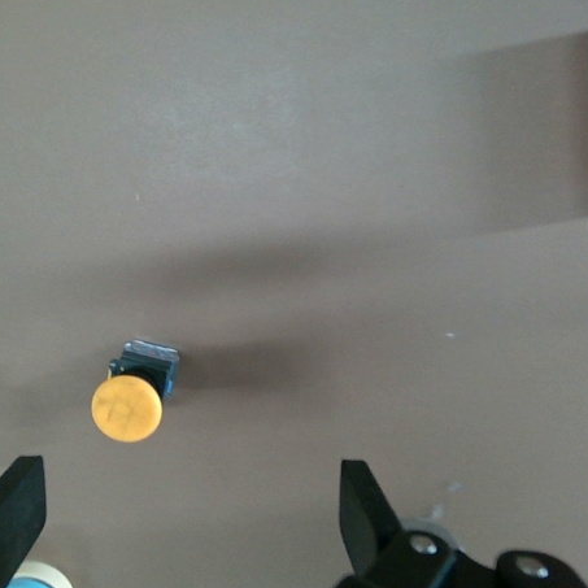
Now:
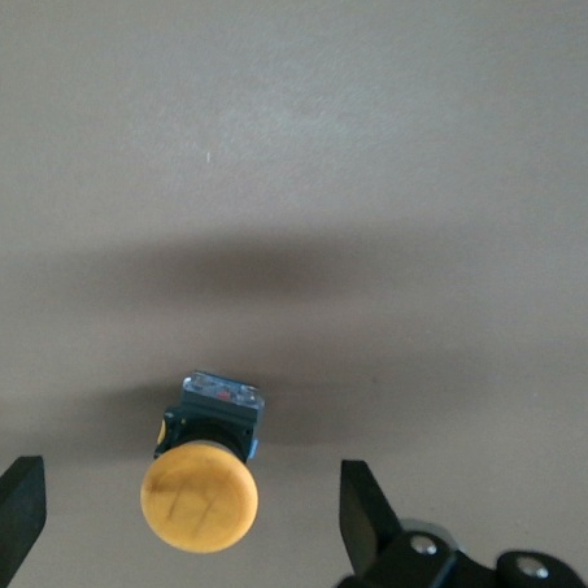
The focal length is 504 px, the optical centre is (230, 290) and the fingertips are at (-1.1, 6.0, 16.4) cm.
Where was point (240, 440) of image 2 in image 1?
[157, 378]
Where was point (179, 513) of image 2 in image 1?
[114, 416]
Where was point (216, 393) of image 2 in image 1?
[146, 352]
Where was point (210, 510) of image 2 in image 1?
[133, 414]
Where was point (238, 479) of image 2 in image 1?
[147, 394]
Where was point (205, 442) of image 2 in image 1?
[130, 375]
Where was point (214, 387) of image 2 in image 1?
[146, 349]
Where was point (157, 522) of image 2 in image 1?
[102, 423]
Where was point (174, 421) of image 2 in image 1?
[116, 368]
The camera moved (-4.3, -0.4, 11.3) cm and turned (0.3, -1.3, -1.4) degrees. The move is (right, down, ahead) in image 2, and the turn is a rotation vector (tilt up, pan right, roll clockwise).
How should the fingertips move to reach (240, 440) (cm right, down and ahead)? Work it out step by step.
Match in image 1: (157, 378)
Lens distortion: small
Without the rotation = (157, 378) rotated by (-0.3, 1.3, 1.4) degrees = (166, 379)
Shift in x = 166 - 240 = -74 px
Pixels from centre = 166 - 230 = -64 px
Depth = (focal length × move right - pixels from centre × move ahead) / shift = (504 × (-4.3) - (-64) × 11.3) / (-74) = (-2167.2 - (-723.2)) / (-74) = -1444 / (-74) = 19.5 cm
Right of the camera = (x - centre x) × depth / focal length = (240 - 230) × 19.5 / 504 = 0.4 cm
Down from the camera = (y - centre y) × depth / focal length = (440 - 290) × 19.5 / 504 = 5.8 cm
From the fingertips = (right, down, depth) - fingertips = (0.4, 5.8, 19.5) - (-1.1, 6.0, 16.4) = (1.5, -0.2, 3.1) cm
Between the fingers? no
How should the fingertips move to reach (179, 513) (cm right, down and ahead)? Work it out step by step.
Match in image 1: (114, 416)
Lens distortion: small
Without the rotation = (114, 416) rotated by (-0.3, 1.3, 1.4) degrees = (123, 415)
Shift in y = 415 - 513 = -98 px
Pixels from centre = 415 - 290 = 125 px
Depth = (focal length × move down - pixels from centre × move ahead) / shift = (504 × (-0.4) - 125 × 11.3) / (-98) = (-201.6 - 1412.5) / (-98) = -1614.1 / (-98) = 16.5 cm
Right of the camera = (x - centre x) × depth / focal length = (179 - 230) × 16.5 / 504 = -1.7 cm
Down from the camera = (y - centre y) × depth / focal length = (513 - 290) × 16.5 / 504 = 7.3 cm
From the fingertips = (right, down, depth) - fingertips = (-1.7, 7.3, 16.5) - (-1.1, 6.0, 16.4) = (-0.6, 1.3, 0.1) cm
Between the fingers? maybe
